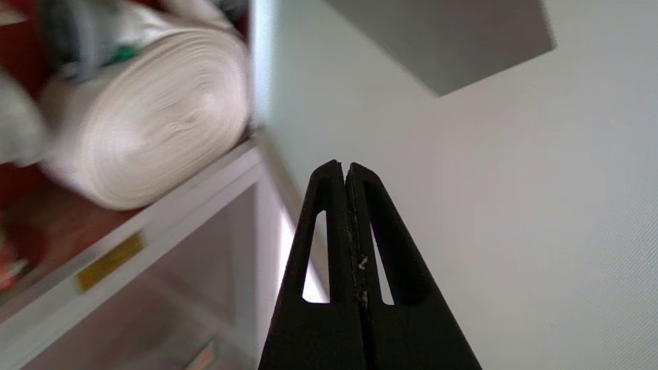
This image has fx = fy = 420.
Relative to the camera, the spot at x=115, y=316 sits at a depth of 54.9 centimeters.
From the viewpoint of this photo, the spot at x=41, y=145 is 41.3 centimeters away.
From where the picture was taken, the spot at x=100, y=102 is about 44.8 centimeters away.
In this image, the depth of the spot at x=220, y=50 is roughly 55.1 centimeters.
